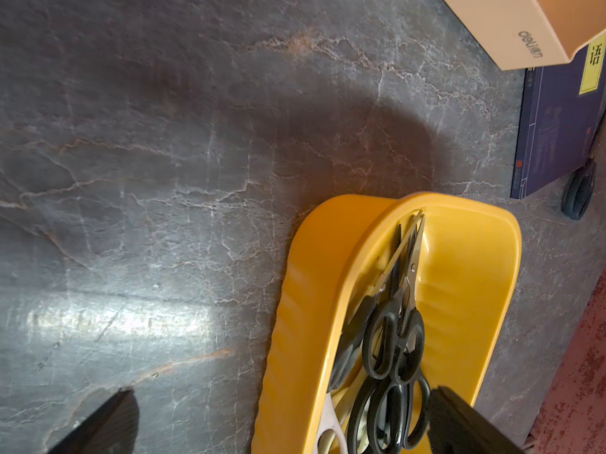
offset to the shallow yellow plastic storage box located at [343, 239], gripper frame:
Right 2.8cm, then up 2.2cm, then forward 6.2cm.
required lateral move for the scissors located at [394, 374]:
Right.
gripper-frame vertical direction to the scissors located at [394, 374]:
Down.
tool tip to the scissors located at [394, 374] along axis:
8.7cm.
